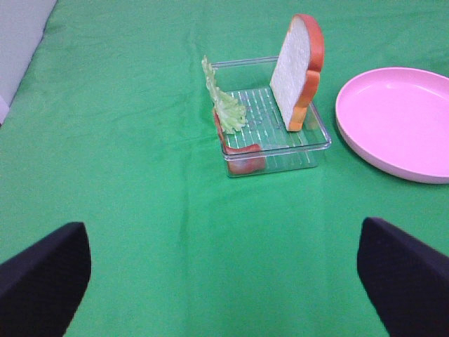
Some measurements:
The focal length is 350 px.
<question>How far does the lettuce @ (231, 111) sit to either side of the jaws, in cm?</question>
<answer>Right: 1.9 cm</answer>
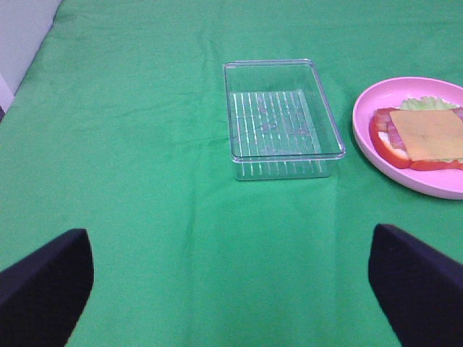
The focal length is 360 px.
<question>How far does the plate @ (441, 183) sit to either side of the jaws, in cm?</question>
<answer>Right: 26.1 cm</answer>
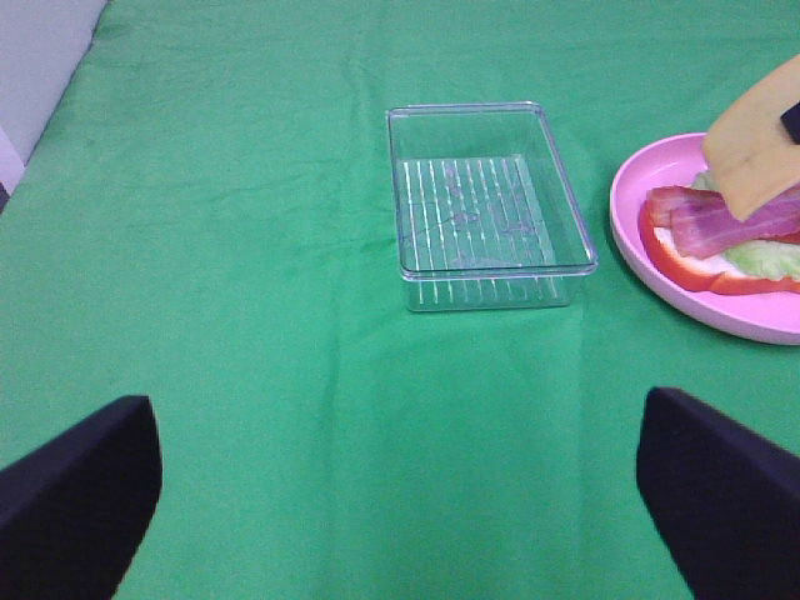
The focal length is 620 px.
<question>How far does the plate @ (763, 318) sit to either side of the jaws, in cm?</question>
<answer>Right: 26.0 cm</answer>
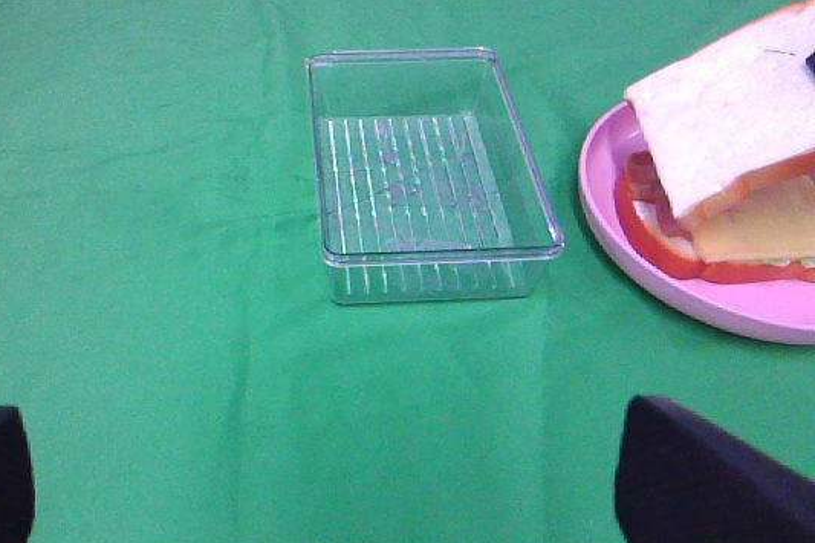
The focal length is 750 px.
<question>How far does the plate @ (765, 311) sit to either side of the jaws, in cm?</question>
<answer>Right: 25.9 cm</answer>
